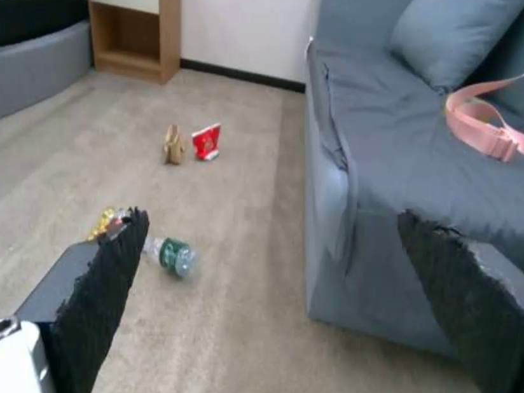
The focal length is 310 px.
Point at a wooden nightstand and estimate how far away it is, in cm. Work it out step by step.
Location: (135, 25)
Endpoints: (92, 38), (179, 38)
Size in the image = 179 - 92 = 87 px
True size ≈ 48.6 cm
Distance from the camera = focal length * true size / size in the image = 310 * 48.6 / 87 = 173.2 cm
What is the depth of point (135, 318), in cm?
69.9
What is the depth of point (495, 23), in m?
1.020
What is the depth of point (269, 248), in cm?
93.4
